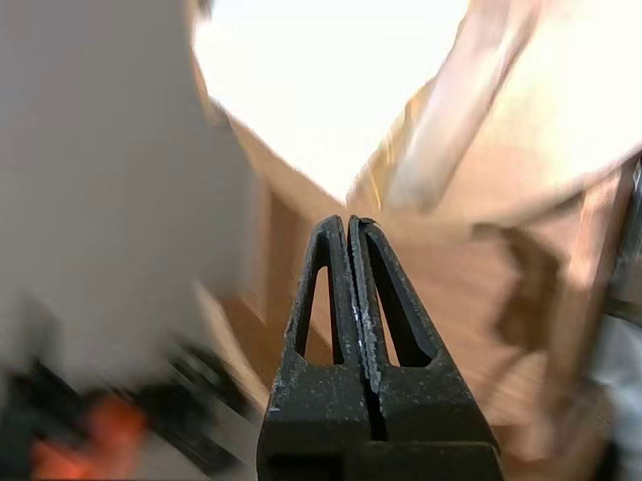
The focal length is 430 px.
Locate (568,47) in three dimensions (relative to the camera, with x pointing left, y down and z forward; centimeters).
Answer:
(-11.3, -8.9, 20.5)

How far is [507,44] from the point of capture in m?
0.217

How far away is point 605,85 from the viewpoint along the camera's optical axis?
0.199 m

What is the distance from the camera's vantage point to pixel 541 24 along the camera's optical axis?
0.209 meters

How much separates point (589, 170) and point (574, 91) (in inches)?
1.48

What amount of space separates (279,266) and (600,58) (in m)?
0.314

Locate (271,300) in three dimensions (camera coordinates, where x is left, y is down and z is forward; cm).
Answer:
(5.3, 6.4, 44.8)

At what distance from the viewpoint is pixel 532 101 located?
21.8 cm

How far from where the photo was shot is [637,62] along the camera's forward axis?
7.53 inches

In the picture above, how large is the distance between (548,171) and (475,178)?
3.6cm

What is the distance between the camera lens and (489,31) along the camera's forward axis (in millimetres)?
220

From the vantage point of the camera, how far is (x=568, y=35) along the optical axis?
204mm

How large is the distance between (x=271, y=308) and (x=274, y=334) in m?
0.028

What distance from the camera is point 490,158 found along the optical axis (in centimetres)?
23.7

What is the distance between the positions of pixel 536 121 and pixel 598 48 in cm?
3.8

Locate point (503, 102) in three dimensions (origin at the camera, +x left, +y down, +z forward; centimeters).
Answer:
(-9.3, -7.1, 22.7)

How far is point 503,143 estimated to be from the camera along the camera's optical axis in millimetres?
231
